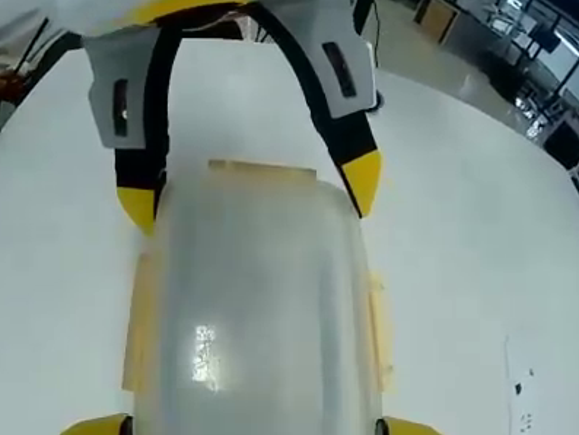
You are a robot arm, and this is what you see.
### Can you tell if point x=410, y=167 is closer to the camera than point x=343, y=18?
No

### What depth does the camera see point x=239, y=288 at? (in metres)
0.132

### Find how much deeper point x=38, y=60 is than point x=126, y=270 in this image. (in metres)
0.323

